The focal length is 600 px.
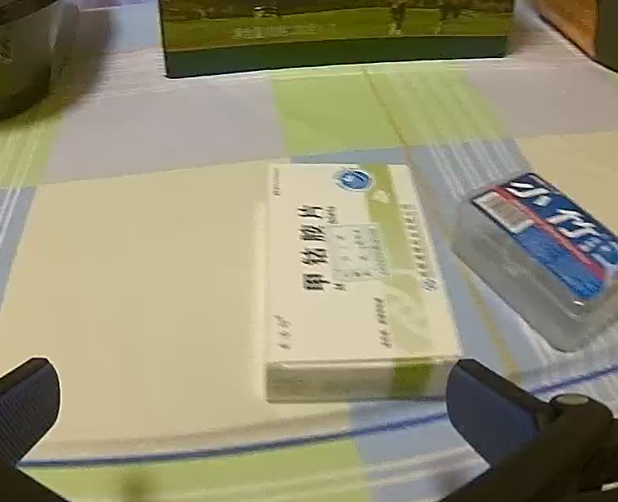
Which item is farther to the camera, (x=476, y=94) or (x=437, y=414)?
(x=476, y=94)

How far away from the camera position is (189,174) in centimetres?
31.7

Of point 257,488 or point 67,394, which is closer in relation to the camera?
point 257,488

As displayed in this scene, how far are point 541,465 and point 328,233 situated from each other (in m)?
0.178

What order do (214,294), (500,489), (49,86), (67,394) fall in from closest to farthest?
(500,489)
(67,394)
(214,294)
(49,86)

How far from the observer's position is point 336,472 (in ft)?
0.648

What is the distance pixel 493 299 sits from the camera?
0.260 meters

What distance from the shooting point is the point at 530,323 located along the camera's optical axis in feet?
0.814

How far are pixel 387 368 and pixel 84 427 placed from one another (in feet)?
0.367

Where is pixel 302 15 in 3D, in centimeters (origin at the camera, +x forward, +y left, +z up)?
(38.4, 0.3, 16.0)

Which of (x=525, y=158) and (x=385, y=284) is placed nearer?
(x=385, y=284)

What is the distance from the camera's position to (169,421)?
0.209m

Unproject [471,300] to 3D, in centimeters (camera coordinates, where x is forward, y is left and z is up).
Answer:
(26.0, -7.3, -2.2)

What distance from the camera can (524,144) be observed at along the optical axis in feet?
1.158

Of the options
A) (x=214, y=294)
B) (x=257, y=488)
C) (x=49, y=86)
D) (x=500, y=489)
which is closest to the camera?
(x=500, y=489)

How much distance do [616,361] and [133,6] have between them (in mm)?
484

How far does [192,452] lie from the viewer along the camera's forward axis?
200mm

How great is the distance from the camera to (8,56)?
0.317 m

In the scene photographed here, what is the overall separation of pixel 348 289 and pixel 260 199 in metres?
0.097

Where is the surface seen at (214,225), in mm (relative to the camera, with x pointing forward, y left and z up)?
(287, 46, 12)

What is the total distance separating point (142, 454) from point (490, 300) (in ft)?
0.526

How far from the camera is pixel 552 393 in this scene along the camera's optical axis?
223mm

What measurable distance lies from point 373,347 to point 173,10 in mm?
269
